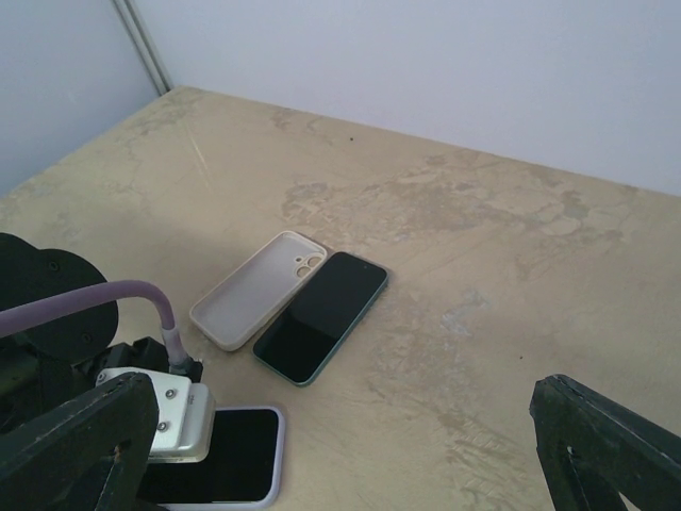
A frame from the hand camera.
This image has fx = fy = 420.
Straight-line range from the fingertips to the black phone at 303,338: 30.6 centimeters.
Looking through the camera, the phone case at 251,295 is about 44.8 centimeters away.
The side-to-side move that centers the gripper on the phone case at 251,295 is 10.0 centimeters to the left.
